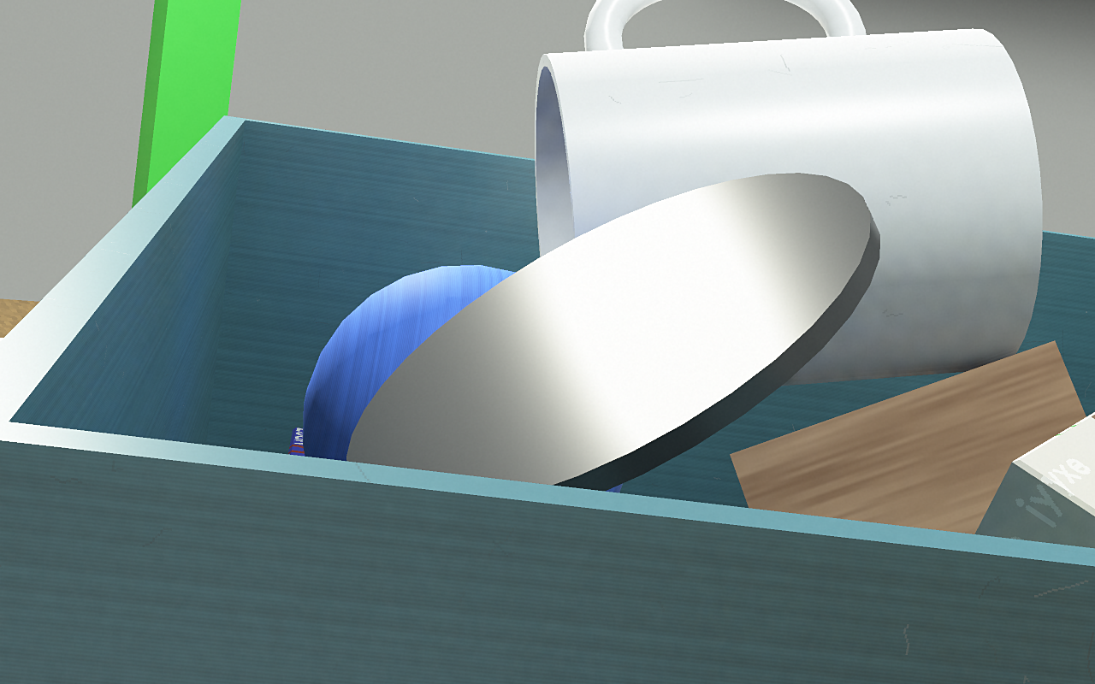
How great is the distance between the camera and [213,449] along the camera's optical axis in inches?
6.11

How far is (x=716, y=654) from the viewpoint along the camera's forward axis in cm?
15.8

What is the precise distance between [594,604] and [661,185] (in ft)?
0.90

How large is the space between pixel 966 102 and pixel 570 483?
209mm

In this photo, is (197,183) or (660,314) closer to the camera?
(660,314)

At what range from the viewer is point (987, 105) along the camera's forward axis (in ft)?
1.43

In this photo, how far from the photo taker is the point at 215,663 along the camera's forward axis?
15.3 centimetres

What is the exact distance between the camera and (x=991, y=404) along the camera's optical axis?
0.45m

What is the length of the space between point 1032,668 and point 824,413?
409mm

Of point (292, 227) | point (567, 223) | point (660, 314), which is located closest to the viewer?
point (660, 314)

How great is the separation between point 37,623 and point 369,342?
0.675ft

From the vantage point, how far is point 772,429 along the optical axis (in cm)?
56.7

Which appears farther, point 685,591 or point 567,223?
point 567,223

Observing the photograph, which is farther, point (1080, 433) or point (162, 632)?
point (1080, 433)

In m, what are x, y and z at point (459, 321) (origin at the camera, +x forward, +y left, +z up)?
(0.345, 0.016, 0.004)

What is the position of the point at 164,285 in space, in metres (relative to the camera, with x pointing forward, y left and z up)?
(0.307, 0.063, 0.009)

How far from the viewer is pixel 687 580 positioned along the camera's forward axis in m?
0.16

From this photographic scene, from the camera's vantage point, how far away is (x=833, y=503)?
0.46m

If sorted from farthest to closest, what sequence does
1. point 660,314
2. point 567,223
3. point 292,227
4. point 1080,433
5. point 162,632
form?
point 292,227 → point 567,223 → point 1080,433 → point 660,314 → point 162,632

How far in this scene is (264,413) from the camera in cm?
54.9

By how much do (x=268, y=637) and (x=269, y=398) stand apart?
399 mm

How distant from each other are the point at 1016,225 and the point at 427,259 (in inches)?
7.25

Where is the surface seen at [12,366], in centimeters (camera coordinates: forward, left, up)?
(17.5, 5.1, -0.2)
